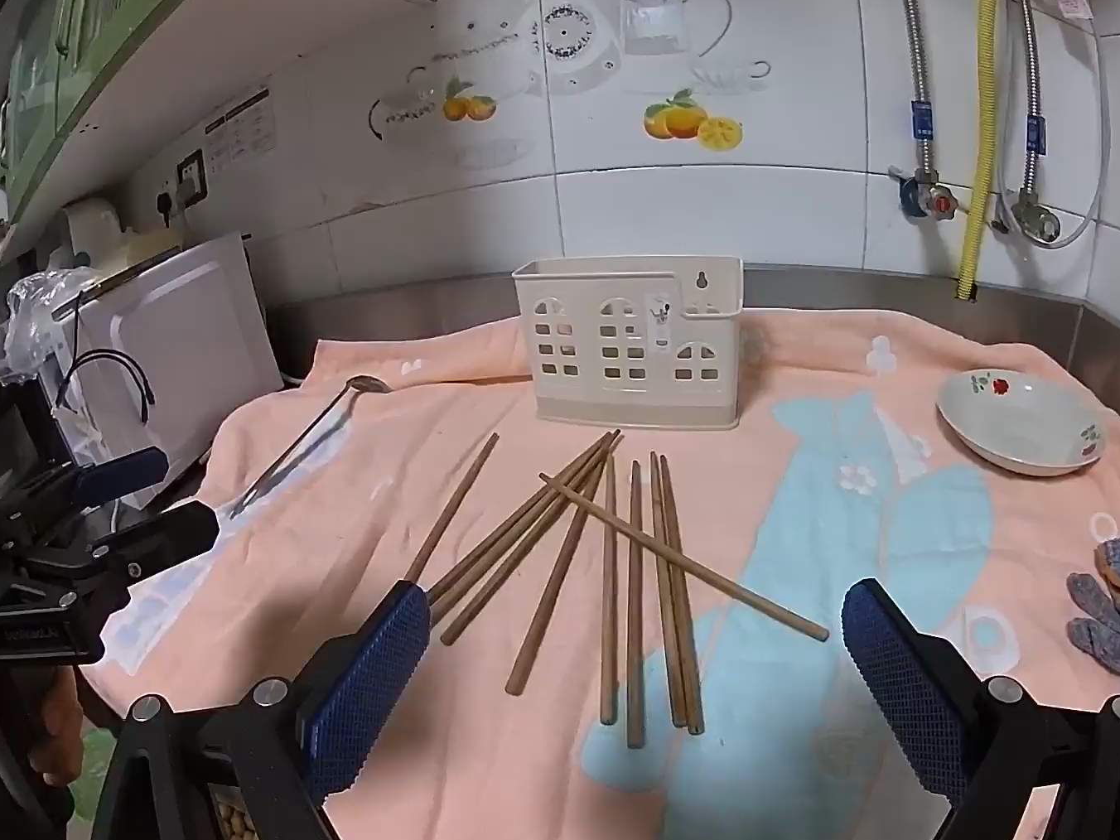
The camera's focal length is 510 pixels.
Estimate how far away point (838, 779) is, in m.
0.176
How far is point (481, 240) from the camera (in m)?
0.544
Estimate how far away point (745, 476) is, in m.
0.392
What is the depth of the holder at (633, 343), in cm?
45.2
